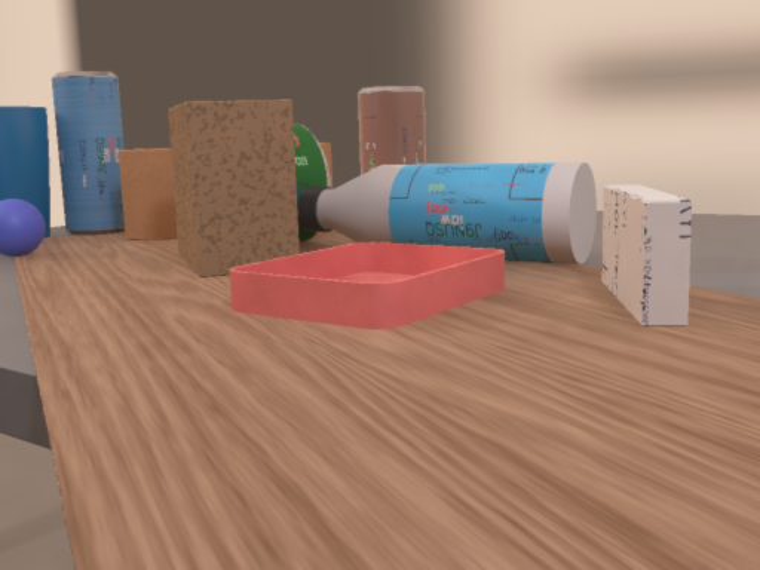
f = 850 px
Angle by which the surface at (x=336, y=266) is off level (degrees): 90 deg
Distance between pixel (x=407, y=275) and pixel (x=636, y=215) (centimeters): 14.4cm
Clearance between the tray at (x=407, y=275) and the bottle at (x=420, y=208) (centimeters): 4.5cm
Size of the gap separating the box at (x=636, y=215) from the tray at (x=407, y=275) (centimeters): 4.8cm
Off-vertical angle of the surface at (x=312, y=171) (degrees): 13 deg
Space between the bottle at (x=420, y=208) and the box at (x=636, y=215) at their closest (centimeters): 4.0cm
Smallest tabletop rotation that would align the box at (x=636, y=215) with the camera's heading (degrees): 6 deg
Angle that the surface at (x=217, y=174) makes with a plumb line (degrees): 0 deg
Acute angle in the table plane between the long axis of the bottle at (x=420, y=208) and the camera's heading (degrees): 61 deg
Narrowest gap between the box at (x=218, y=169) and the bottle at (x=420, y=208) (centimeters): 1.5cm
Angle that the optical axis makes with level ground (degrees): 10 deg
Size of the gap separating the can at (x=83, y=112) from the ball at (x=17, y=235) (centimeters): 10.4cm
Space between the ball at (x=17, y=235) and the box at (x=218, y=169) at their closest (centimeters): 9.8cm
